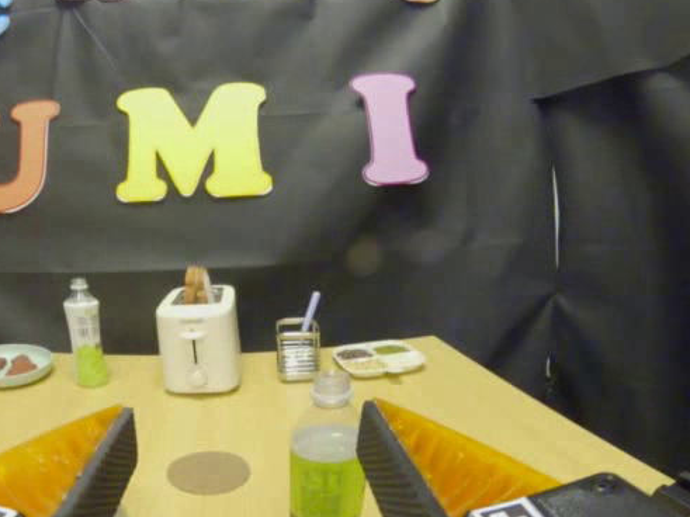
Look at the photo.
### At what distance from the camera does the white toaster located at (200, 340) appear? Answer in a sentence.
Seen from the camera, the white toaster located at (200, 340) lies at a depth of 0.634 m.

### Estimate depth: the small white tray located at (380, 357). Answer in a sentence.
The z-distance from the camera to the small white tray located at (380, 357) is 0.791 m.

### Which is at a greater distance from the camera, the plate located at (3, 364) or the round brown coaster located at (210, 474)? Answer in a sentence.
Of the plate located at (3, 364) and the round brown coaster located at (210, 474), the one sitting further away is the plate.

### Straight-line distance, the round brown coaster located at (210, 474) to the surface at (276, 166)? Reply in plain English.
Straight-line distance, the round brown coaster located at (210, 474) to the surface at (276, 166): 0.734 m.

